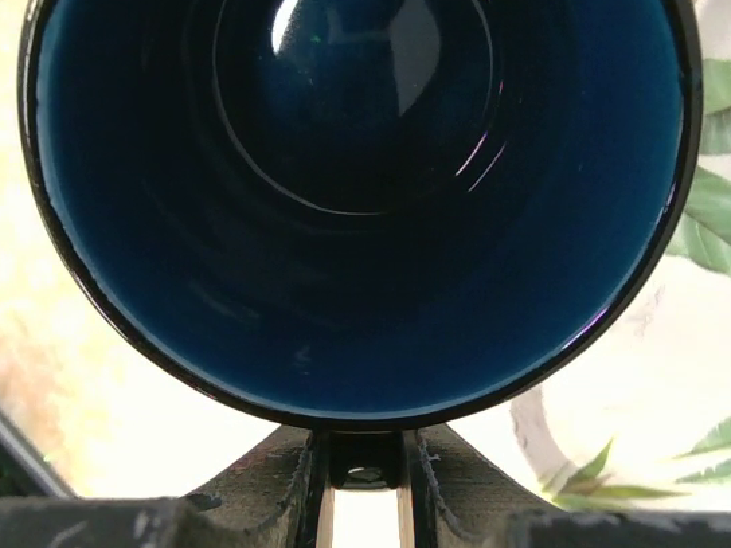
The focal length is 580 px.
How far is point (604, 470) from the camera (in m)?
0.219
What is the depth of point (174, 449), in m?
0.323
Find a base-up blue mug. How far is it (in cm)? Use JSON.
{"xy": [359, 167], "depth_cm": 14.9}
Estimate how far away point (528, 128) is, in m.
0.129
